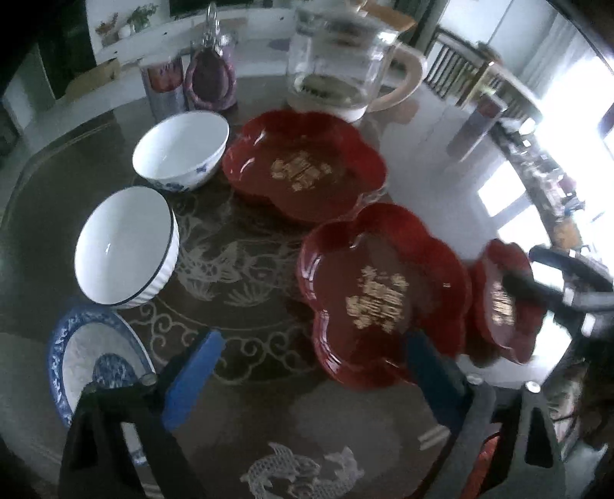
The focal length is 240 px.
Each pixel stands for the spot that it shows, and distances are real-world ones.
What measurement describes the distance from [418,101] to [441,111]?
0.07 metres

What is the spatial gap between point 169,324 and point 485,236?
1.471ft

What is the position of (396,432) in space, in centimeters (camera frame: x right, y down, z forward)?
(9.1, 17.6, 18.9)

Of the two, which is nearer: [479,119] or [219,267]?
[219,267]

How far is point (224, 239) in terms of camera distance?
0.769 ft

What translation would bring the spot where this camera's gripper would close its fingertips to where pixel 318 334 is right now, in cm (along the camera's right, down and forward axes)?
(0.7, 2.2, 5.4)

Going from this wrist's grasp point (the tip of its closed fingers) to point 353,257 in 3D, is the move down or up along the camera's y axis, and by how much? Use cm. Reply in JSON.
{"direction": "up", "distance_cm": 4.1}

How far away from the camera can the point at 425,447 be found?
0.18m

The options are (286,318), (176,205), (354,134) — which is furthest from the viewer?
(354,134)

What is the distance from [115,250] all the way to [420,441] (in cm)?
38.4

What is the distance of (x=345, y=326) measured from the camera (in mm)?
215

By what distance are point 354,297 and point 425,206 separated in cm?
18.0

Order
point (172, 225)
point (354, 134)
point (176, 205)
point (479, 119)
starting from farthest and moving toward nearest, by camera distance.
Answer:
1. point (479, 119)
2. point (354, 134)
3. point (176, 205)
4. point (172, 225)

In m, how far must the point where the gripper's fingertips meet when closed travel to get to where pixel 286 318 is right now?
0.09

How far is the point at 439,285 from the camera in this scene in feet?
0.77

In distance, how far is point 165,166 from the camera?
0.23 m

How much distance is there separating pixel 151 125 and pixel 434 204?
476 millimetres

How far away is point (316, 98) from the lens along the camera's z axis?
286mm

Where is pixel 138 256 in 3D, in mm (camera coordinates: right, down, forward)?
(-169, -8, 188)

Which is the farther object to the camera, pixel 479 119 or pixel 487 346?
pixel 479 119

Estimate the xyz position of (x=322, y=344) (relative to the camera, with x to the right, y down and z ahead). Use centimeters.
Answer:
(1.0, 6.7, 18.8)

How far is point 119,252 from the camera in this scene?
18.2cm

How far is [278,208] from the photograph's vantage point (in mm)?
222

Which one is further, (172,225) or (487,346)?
(487,346)

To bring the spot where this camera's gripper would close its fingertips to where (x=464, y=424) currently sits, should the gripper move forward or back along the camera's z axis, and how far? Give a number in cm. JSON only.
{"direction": "back", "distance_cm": 8.3}

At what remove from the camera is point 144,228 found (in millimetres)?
188

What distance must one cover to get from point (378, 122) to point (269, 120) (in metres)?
0.21
